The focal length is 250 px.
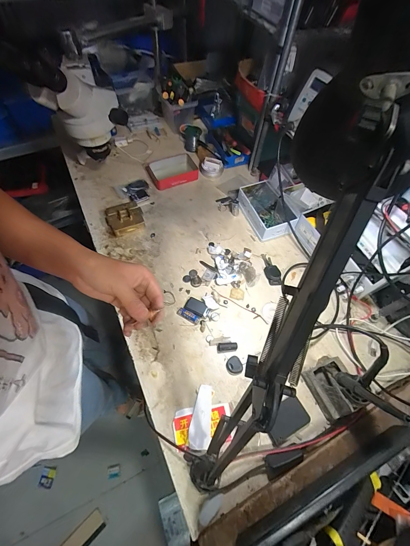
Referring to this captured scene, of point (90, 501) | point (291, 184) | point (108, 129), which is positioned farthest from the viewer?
point (90, 501)

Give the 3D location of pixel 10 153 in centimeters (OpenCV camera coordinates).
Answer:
(-69.8, -43.1, 90.0)

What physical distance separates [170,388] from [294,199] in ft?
1.814

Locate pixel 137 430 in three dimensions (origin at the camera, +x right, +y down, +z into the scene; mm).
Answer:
(-285, 665, 1056)

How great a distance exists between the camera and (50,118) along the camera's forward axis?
83.0cm

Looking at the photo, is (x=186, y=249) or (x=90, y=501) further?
(x=90, y=501)

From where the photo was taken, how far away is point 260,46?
60.7 centimetres

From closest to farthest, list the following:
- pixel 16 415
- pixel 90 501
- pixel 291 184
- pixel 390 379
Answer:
pixel 16 415 < pixel 390 379 < pixel 291 184 < pixel 90 501

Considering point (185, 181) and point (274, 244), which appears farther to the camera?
point (185, 181)

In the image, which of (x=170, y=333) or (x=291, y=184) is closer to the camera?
(x=170, y=333)

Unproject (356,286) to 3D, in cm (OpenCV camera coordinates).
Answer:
(31.5, 2.9, 52.2)

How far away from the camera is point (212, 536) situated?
364mm

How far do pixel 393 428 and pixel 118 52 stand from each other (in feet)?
4.373

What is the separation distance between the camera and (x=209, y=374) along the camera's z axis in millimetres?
488

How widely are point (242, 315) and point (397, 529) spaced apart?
38.1cm

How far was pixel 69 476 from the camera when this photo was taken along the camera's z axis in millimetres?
969

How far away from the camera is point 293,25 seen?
0.502 metres

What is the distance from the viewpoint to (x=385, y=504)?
0.375 metres

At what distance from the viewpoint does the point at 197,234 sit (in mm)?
657

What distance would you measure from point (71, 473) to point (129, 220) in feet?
3.380

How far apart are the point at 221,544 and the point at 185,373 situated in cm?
24.0

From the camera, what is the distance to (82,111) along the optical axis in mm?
530

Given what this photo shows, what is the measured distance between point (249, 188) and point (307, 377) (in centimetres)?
50.1
